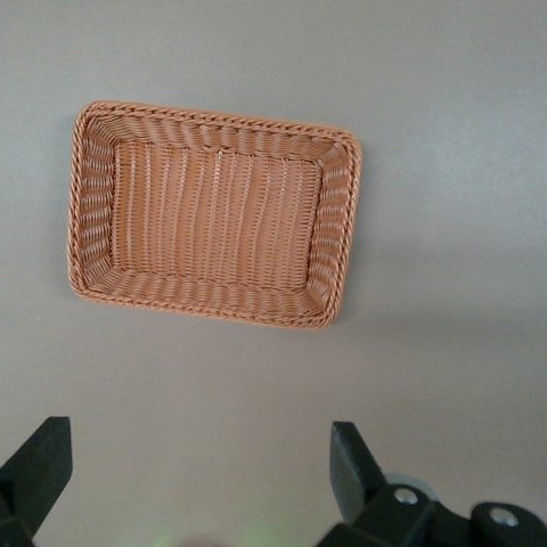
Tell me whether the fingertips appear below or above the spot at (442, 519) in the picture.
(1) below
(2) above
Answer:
2
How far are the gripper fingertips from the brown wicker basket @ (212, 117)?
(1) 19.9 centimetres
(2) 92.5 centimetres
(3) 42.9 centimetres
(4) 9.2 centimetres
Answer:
3
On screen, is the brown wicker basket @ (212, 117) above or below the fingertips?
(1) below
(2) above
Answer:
2
